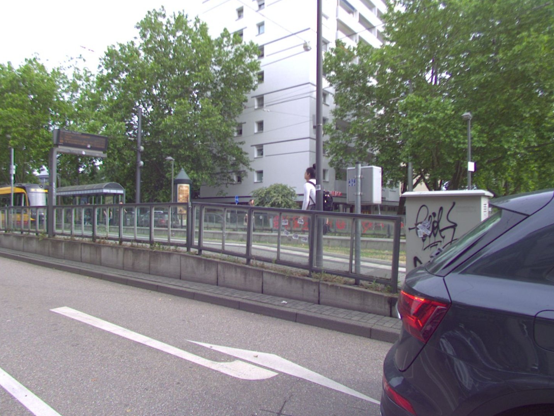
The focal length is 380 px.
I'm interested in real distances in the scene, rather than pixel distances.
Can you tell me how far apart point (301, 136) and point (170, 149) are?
44.3 ft

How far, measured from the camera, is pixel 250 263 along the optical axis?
20.5ft

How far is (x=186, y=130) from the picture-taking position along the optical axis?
40022 mm

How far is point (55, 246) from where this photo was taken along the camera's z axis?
1033 cm

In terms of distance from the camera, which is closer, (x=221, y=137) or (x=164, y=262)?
(x=164, y=262)

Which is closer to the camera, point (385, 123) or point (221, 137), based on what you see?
point (385, 123)

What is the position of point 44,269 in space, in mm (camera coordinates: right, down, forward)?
(-5943, 1543, 9391)

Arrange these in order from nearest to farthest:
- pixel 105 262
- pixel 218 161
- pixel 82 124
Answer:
pixel 105 262 → pixel 82 124 → pixel 218 161

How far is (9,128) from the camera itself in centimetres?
3814

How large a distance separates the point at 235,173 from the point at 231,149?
12.1 ft

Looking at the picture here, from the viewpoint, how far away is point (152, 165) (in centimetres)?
4171

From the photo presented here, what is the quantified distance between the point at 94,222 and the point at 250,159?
35509mm

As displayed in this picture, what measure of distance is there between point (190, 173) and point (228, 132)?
5294 millimetres

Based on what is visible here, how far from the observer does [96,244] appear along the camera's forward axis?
30.0 ft

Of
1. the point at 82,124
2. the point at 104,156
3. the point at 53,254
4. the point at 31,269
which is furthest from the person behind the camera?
the point at 82,124

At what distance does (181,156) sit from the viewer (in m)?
36.0

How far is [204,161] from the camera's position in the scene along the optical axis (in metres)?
36.8

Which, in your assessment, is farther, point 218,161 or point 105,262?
point 218,161

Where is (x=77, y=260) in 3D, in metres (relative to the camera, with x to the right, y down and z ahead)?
(-5.14, 1.31, 9.53)

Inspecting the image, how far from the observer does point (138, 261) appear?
26.0 feet

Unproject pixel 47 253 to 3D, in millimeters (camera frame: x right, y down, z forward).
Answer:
(-6663, 1288, 10664)

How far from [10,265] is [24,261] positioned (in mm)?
452

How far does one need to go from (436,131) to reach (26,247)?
23881 millimetres
